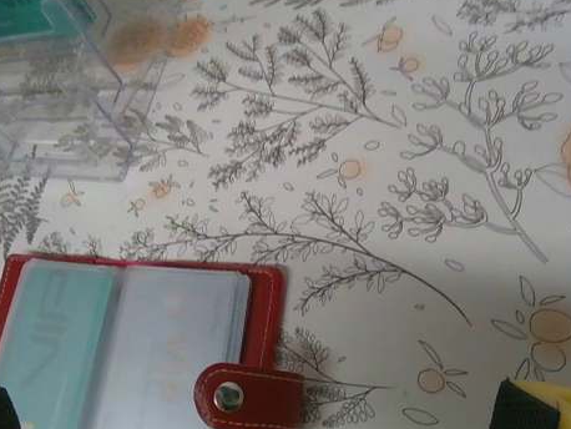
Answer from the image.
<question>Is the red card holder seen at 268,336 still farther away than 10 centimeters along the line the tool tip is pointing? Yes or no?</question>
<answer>No</answer>
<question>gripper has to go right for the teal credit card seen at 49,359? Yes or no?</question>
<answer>No</answer>
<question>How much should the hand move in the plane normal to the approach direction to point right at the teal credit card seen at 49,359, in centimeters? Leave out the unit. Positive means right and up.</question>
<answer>-9.4, -8.1</answer>
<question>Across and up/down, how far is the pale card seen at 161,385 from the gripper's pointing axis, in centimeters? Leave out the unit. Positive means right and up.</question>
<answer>-3.6, -7.1</answer>
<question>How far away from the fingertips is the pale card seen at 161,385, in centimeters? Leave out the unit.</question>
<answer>11.3</answer>
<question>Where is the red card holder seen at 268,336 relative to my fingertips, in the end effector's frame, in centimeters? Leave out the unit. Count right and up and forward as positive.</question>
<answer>0.7, -5.0, 8.4</answer>
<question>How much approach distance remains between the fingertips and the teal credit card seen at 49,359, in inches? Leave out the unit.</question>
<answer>4.2</answer>
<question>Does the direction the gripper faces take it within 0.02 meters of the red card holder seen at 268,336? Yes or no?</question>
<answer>No</answer>
